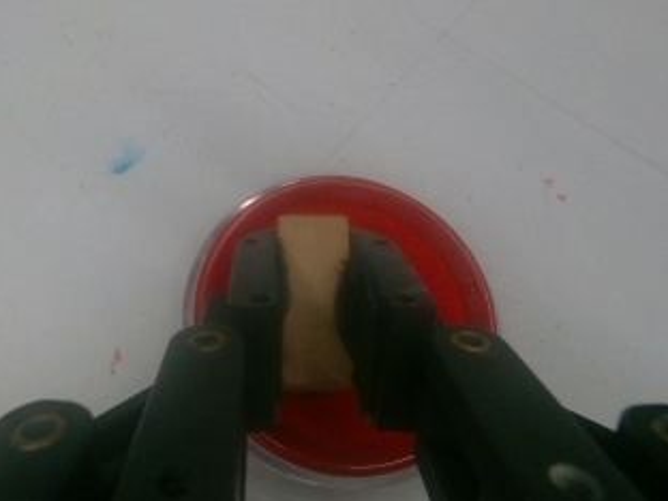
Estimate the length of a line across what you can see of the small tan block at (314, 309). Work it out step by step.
Real size ≈ 3.7 cm
Endpoints: (313, 214), (316, 390)
Apparent size = √((316 - 313)² + (390 - 214)²) = 176 px
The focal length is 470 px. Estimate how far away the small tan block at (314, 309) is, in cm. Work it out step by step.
Distance = focal length · real size / apparent size = 470 · 3.7 / 176 = 9.9 cm
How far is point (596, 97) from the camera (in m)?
0.168
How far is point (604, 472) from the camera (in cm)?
4.9
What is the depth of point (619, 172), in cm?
15.7
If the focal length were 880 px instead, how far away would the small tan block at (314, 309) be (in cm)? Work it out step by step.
Distance = focal length · real size / apparent size = 880 · 3.7 / 176 = 18.5 cm
